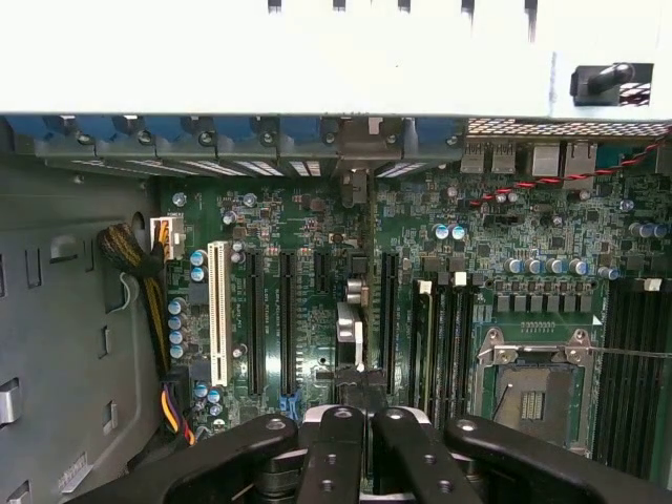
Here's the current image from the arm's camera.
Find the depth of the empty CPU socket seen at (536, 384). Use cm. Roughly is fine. 26
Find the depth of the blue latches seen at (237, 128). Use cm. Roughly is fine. 13
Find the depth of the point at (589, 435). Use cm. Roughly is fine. 27
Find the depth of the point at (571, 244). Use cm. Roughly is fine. 25
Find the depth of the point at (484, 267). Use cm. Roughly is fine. 25
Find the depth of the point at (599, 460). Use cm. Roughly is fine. 27
